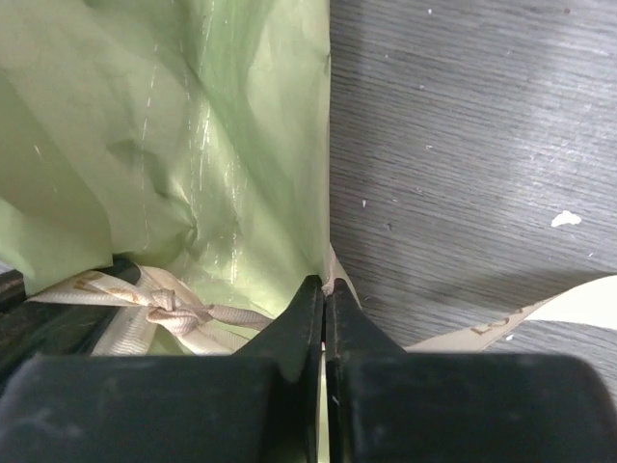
Query: Any idea how far pixel (429, 215) is from pixel (354, 153)? I need it in cm. Write numbers in words.
Result: four centimetres
Query: How far is pixel (64, 296) located from pixel (139, 426)? I need it in cm. Write numbers in words.
Result: eleven centimetres
Query: Relative to the camera, is pixel (64, 296) farther off than pixel (201, 209)?
Result: no
